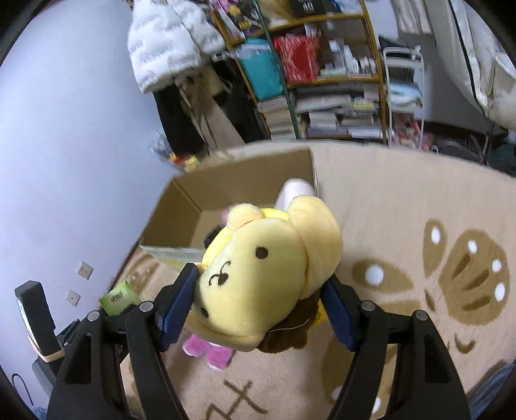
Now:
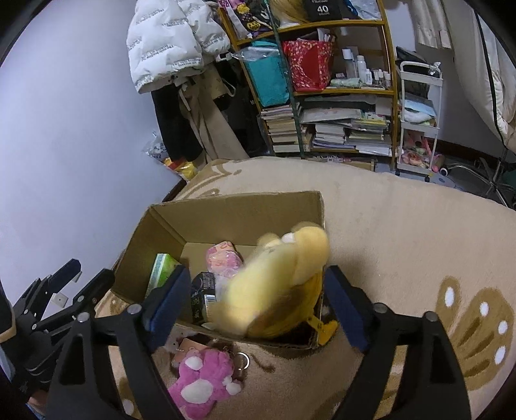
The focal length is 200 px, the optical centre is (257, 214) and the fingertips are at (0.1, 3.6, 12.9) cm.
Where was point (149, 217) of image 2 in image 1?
[172, 187]
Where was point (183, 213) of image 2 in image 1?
[199, 182]
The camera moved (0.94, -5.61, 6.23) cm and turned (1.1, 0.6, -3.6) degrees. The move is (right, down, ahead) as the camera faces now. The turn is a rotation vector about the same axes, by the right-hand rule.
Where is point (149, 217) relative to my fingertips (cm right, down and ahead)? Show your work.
Same point in image 1: (172, 187)
Lens distortion: too large to triangulate
Depth ≈ 26.9 cm
Right of the camera ≈ -16.2 cm
Down from the camera ≈ 0.5 cm
Offset = (right, down, depth) − fingertips = (-16.2, 0.5, 26.9) − (0.1, 3.6, 12.9) = (-16.3, -3.1, 14.0) cm
If I closed now, would that point be between the fingertips? no
